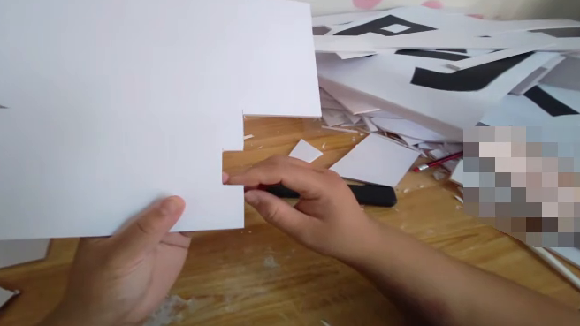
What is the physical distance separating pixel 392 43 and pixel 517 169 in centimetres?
27.2

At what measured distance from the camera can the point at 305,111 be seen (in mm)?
233

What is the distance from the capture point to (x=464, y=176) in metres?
0.405

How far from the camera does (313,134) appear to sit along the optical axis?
42.6 cm

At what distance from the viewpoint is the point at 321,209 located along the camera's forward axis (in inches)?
8.15

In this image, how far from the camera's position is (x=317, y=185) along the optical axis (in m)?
0.202

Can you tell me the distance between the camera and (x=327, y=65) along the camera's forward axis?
39.2 centimetres

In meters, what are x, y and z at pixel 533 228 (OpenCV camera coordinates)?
(0.285, 0.094, 0.392)

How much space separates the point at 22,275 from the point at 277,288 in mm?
250

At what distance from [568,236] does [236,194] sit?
0.394m

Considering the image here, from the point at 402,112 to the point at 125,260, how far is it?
1.077 ft

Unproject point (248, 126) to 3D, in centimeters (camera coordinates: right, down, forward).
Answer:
(-6.6, -7.7, 43.1)

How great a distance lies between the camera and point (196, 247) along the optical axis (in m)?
0.324

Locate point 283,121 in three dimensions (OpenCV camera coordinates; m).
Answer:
(-0.010, -0.089, 0.442)

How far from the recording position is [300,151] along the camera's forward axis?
0.400 meters

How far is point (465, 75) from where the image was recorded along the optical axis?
0.340m

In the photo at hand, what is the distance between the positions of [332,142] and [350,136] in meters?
0.035

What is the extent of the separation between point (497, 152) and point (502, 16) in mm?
608
